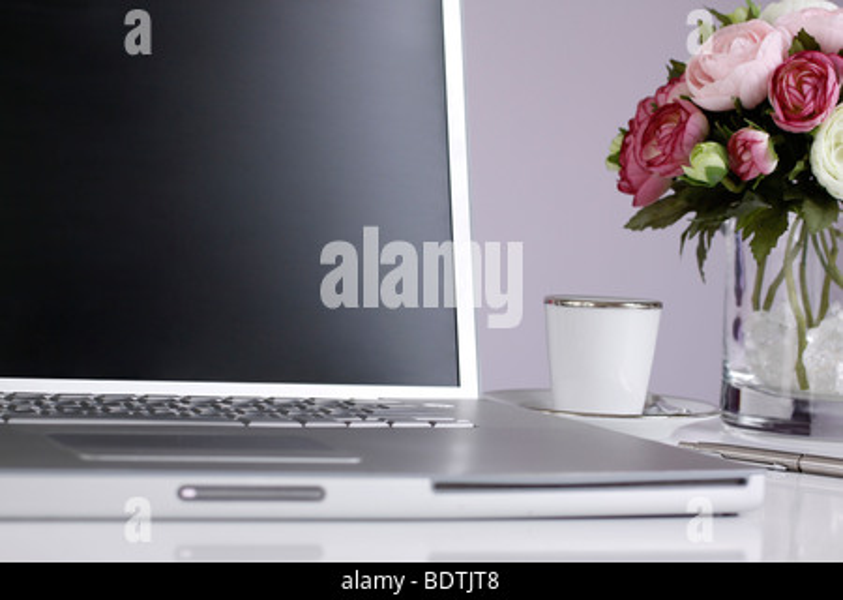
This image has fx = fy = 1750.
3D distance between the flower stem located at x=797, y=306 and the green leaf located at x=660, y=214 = 9.1 centimeters
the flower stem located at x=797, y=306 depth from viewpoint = 89.0 centimeters
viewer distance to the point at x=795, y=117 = 85.8 centimeters
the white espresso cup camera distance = 92.5 centimeters
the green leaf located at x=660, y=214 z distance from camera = 93.2 centimeters
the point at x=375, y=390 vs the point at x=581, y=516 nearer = the point at x=581, y=516
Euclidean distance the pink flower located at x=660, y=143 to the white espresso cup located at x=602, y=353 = 11.5 centimeters
